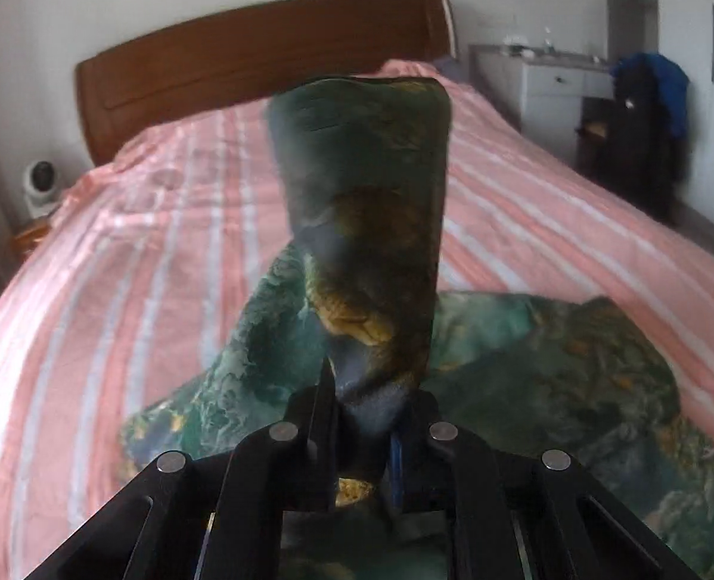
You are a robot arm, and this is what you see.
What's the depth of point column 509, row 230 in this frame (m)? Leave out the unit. 0.670
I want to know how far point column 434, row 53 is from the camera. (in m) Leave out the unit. 1.596
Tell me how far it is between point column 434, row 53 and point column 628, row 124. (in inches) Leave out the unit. 42.3
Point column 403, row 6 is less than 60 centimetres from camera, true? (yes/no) No
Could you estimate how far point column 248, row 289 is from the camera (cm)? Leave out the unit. 59.2
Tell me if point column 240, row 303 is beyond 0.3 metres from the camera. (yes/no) Yes
